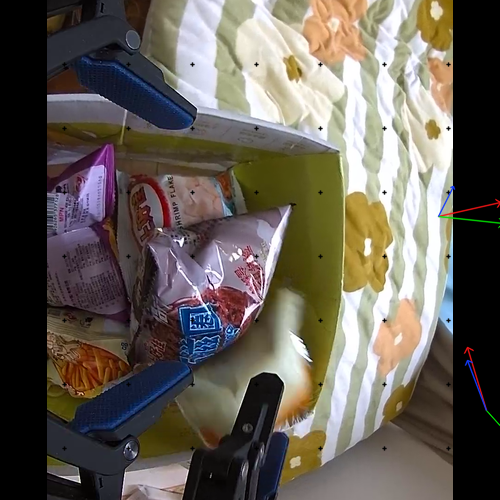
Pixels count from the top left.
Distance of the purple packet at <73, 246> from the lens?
From the viewpoint of this photo, the purple packet at <73, 246> is 17.1 cm away.
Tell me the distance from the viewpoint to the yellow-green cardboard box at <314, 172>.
The distance from the camera to the yellow-green cardboard box at <314, 172> comes out to 21.8 cm.
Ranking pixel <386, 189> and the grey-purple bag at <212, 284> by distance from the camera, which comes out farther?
Of pixel <386, 189> and the grey-purple bag at <212, 284>, the one with the larger depth is pixel <386, 189>.
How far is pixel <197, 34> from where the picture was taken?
The z-distance from the camera to pixel <197, 34> is 38.3 cm.
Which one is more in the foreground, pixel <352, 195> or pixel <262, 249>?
In this photo, of pixel <352, 195> and pixel <262, 249>, the one closer to the camera is pixel <262, 249>.
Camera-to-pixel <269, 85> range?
The camera depth at pixel <269, 85> is 47.9 cm.
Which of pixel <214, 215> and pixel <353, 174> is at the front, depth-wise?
Of pixel <214, 215> and pixel <353, 174>, the one in front from the camera's view is pixel <214, 215>.
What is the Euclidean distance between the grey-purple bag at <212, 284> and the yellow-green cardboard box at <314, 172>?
The distance of the grey-purple bag at <212, 284> from the yellow-green cardboard box at <314, 172> is about 12.4 cm.
